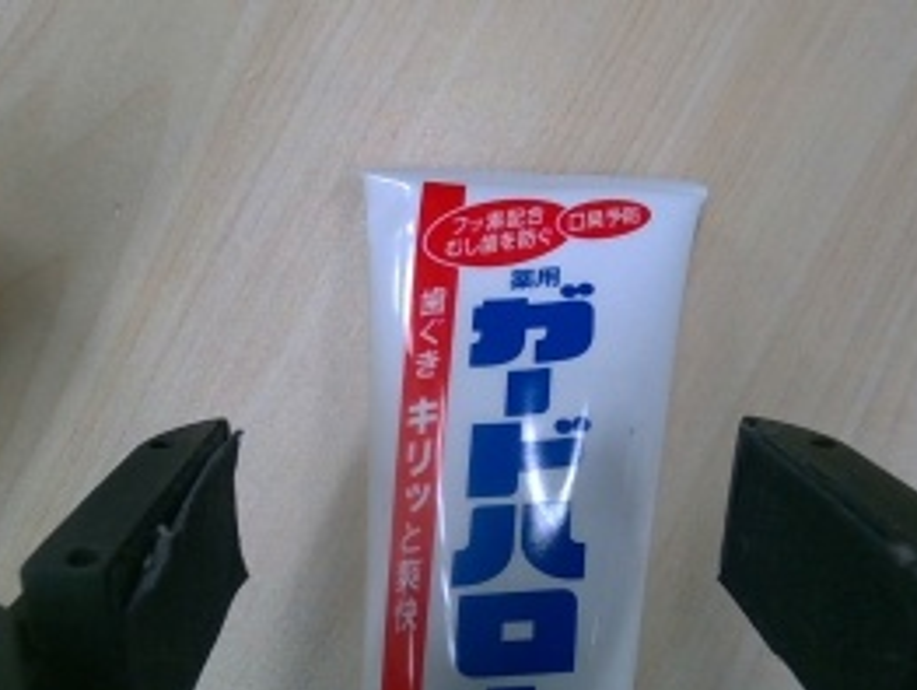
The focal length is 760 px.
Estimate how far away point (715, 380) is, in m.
0.14
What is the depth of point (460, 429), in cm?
12.0
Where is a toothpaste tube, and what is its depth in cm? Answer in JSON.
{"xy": [530, 264], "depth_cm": 12.8}
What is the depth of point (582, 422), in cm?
12.2
